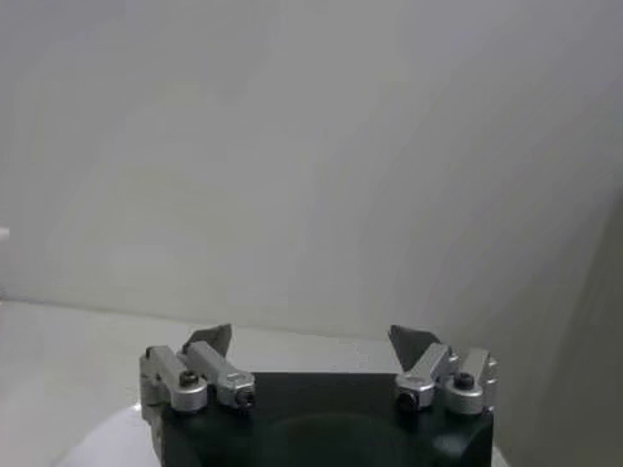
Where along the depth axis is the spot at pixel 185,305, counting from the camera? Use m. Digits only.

0.622

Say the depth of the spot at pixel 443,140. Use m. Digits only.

0.571

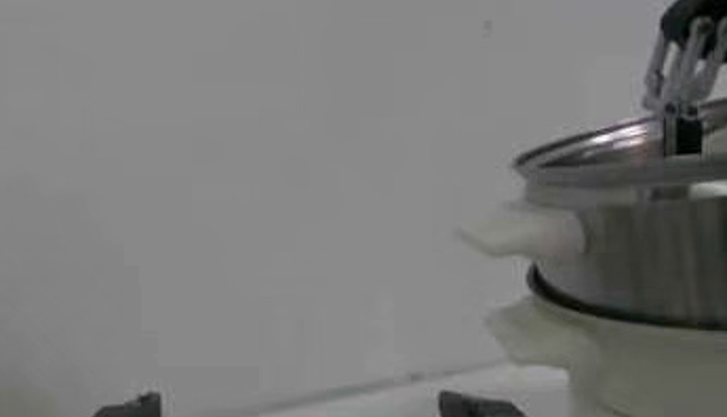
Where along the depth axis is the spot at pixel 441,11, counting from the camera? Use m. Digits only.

0.677

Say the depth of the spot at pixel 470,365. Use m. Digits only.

0.715

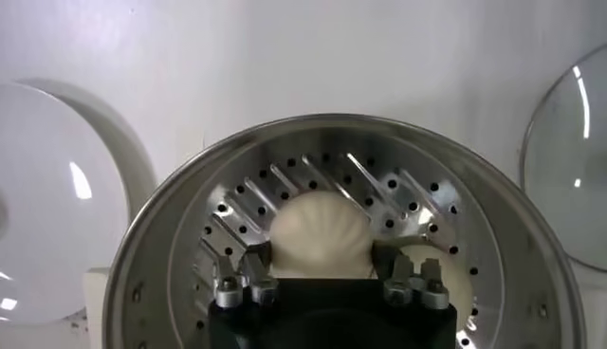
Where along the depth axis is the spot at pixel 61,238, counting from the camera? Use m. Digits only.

0.426

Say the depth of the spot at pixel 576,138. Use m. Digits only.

0.373

